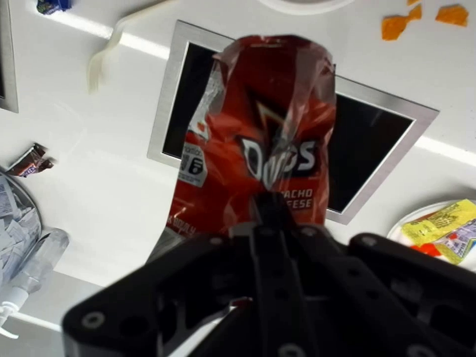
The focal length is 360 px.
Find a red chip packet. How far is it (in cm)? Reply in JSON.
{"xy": [263, 119], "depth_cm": 15.7}
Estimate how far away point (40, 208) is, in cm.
60.9
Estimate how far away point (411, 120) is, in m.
0.383
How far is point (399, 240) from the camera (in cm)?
47.2
